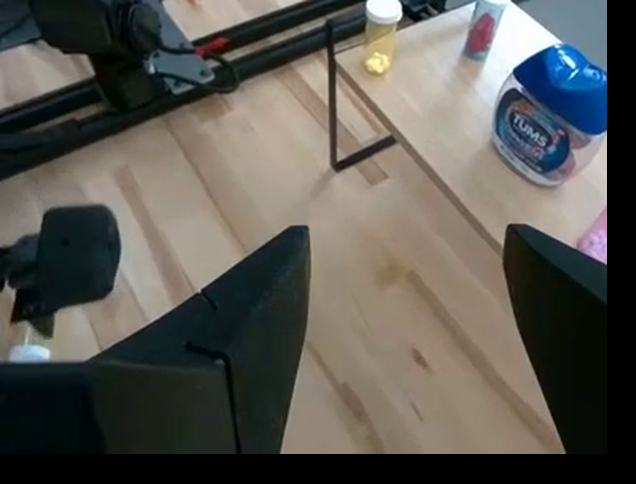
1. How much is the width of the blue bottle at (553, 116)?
74 millimeters
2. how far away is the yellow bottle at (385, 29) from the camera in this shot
393 millimeters
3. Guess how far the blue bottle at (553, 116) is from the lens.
324 millimeters
